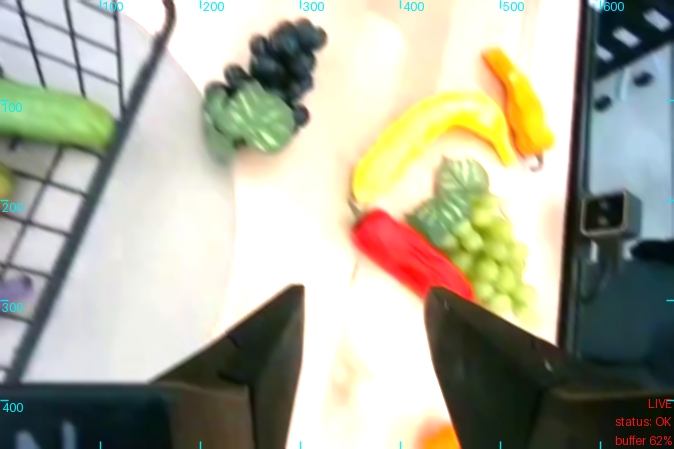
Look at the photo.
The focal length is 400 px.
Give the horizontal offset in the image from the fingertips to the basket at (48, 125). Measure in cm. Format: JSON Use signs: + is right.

{"right_cm": -18.5}

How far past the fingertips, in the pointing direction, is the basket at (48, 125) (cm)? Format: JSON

{"answer_cm": 16.0}

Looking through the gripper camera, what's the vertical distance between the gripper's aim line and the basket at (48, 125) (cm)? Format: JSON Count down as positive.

{"down_cm": -3.1}

